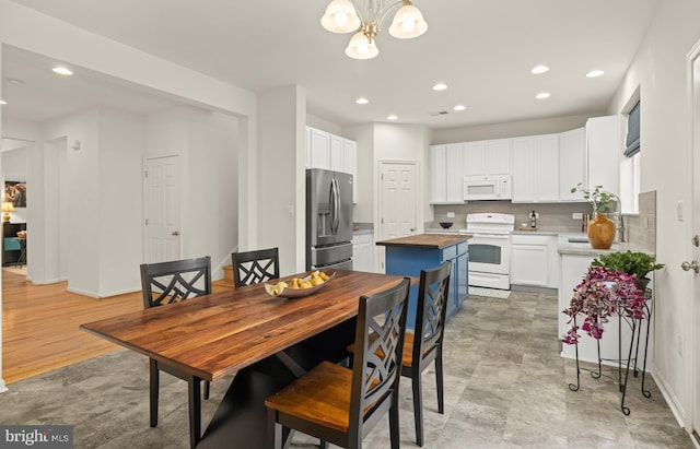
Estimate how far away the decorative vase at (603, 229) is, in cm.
306.6
